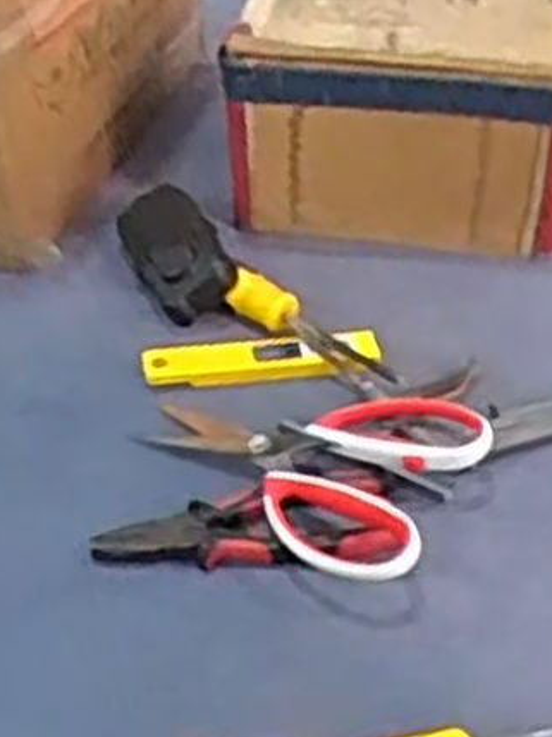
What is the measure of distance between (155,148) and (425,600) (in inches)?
16.44

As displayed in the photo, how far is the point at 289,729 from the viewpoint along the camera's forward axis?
1.958 ft

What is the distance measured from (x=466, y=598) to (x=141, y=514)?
16.6 cm

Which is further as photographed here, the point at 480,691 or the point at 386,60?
the point at 386,60

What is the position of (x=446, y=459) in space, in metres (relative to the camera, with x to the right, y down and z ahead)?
(0.086, 0.046, 0.704)

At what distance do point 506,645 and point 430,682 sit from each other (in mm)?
42

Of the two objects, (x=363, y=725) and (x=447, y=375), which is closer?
(x=363, y=725)

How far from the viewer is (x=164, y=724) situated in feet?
1.96

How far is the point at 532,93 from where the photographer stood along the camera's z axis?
0.81 metres

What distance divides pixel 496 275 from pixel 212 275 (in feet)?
0.59

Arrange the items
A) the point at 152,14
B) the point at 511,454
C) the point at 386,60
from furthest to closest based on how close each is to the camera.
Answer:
the point at 152,14 > the point at 386,60 > the point at 511,454

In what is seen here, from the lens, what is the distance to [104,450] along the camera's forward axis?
739mm

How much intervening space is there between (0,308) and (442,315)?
0.27 metres

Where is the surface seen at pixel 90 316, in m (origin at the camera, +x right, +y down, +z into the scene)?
(-0.111, -0.031, 0.826)

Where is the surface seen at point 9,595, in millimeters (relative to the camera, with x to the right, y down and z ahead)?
(-129, 110, 665)

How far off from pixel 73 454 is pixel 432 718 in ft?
0.80

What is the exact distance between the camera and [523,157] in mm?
825

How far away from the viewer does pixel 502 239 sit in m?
0.87

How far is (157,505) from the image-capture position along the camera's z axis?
2.300 ft

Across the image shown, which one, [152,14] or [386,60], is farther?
[152,14]

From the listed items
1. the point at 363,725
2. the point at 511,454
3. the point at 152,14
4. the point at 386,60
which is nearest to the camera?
the point at 363,725

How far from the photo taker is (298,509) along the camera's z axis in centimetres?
70.2

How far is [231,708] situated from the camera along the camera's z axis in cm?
60.5
